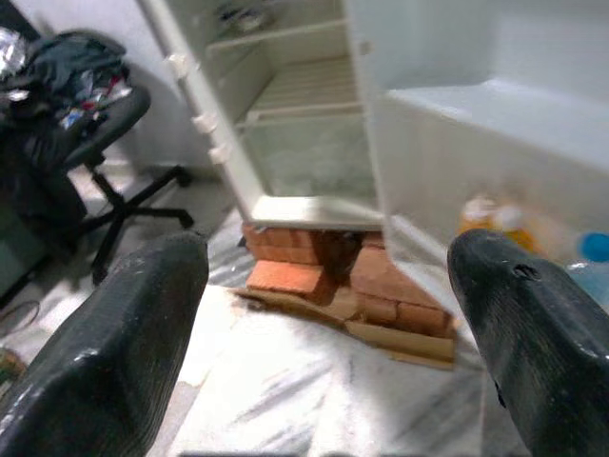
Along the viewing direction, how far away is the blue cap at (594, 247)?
Approximately 35 cm
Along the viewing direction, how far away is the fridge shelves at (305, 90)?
Approximately 87 cm
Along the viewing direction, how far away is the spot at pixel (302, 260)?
Approximately 108 cm
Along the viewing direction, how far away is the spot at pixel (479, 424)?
Approximately 77 cm
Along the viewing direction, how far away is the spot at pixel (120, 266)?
Approximately 8 cm
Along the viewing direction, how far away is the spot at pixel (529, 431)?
Approximately 7 cm
